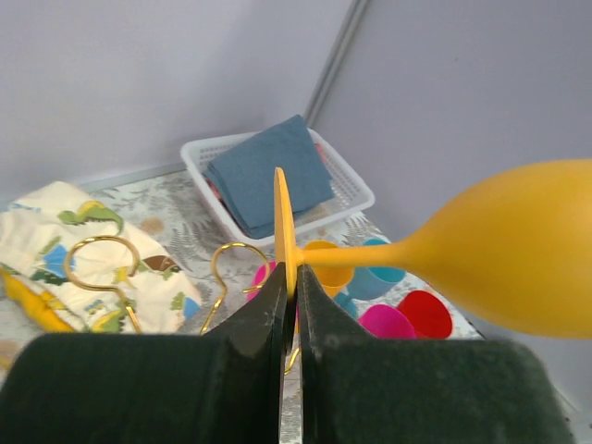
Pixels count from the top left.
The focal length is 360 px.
Q1. What distance is the surface at (339,83) from the camera at in millimetres? No need to be exact. Say it as you would aloud.
A1. eight hundred ninety-nine millimetres

Q2. the surface at (512,255) further from lens than the surface at (192,124)
Write 1 for yes and 0 for no.
A2. 0

Q3. Checking: how far is the surface at (77,203) from my camera right now in millimetres? No need to be exact. Say it as you would aloud.
A3. five hundred sixty-nine millimetres

Q4. Checking: how far is the surface at (151,263) from my camera right now in millimetres? No need to be exact. Say it as you would aloud.
A4. five hundred seventy millimetres

Q5. Can you tell how far the surface at (459,129) is from the camera in millimetres? No need to be exact. Say it as you would aloud.
A5. seven hundred twenty-nine millimetres

